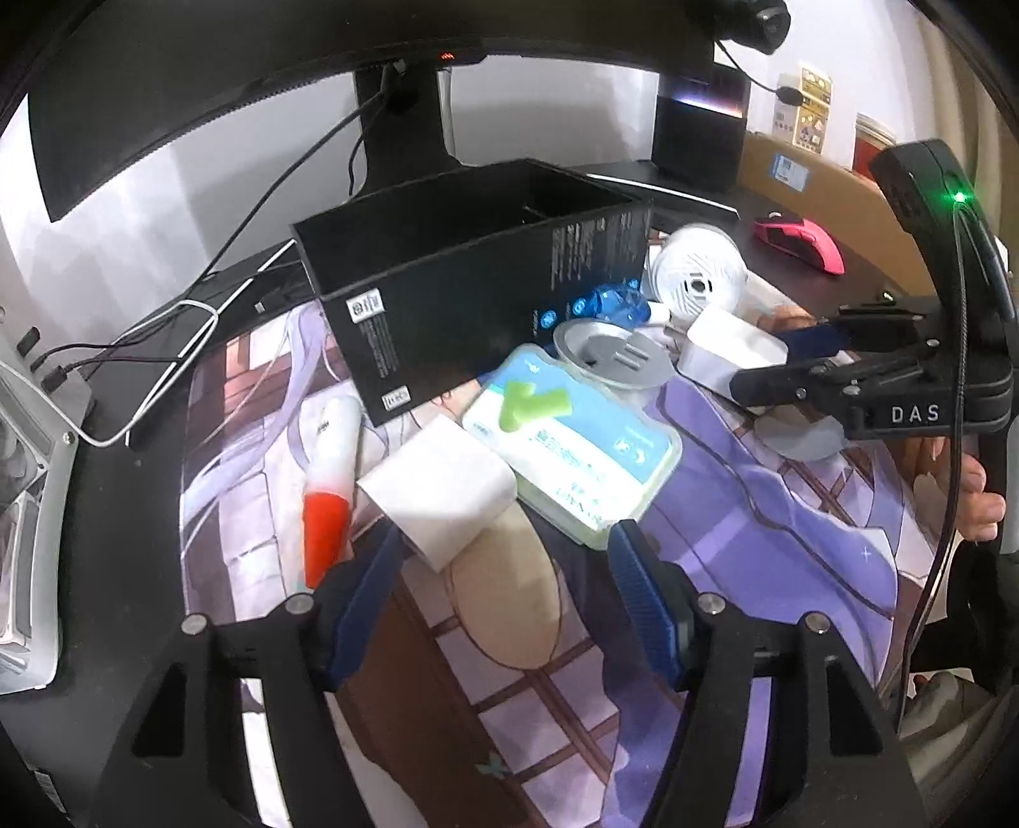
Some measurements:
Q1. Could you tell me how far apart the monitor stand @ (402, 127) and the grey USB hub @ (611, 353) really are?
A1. Approximately 35.1 centimeters

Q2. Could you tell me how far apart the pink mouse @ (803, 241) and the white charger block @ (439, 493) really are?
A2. Approximately 43.4 centimeters

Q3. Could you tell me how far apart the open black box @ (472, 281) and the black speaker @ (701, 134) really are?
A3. Approximately 48.9 centimeters

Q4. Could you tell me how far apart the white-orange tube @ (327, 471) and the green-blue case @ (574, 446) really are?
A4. Approximately 9.6 centimeters

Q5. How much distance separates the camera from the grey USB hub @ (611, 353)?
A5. Approximately 17.3 centimeters

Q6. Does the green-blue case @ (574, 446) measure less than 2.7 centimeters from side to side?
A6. Nope

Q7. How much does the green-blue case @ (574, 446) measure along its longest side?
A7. Approximately 7.8 centimeters

